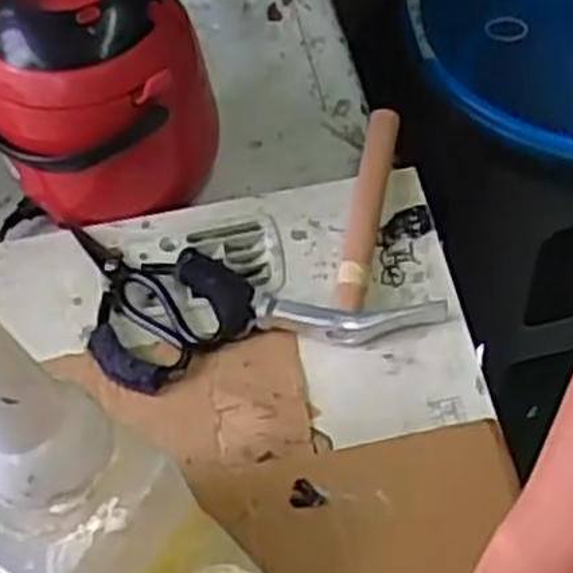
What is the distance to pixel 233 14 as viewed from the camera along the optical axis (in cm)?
104.0

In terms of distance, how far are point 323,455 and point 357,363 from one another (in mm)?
90

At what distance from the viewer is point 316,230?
2.663ft

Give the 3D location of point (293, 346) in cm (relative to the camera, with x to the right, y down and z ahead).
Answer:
(0.6, 4.6, 73.5)

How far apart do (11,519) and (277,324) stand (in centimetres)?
27.4

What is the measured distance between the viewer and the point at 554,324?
1497 mm

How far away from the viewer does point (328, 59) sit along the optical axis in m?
1.010

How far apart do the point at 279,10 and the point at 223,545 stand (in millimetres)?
654

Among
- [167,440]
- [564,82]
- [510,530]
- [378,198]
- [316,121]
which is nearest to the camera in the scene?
[510,530]

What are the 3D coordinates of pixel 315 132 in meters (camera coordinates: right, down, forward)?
(0.029, -0.152, 0.949)

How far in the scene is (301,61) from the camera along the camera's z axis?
3.327 feet

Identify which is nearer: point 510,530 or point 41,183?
point 510,530

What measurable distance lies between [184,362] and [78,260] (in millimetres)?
146

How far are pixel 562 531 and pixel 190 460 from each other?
335mm

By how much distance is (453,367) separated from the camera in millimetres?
717

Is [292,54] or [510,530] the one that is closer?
[510,530]

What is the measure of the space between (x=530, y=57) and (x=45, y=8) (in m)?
0.871

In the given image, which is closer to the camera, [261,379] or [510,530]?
[510,530]

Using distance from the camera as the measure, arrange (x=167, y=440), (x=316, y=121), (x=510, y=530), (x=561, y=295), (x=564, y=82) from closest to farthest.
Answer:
(x=510, y=530) < (x=167, y=440) < (x=316, y=121) < (x=564, y=82) < (x=561, y=295)

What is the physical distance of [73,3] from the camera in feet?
2.449

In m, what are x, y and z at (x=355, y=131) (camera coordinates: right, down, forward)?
(0.067, -0.151, 0.928)

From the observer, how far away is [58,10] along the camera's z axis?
0.747 m

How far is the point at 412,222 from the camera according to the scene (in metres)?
0.807
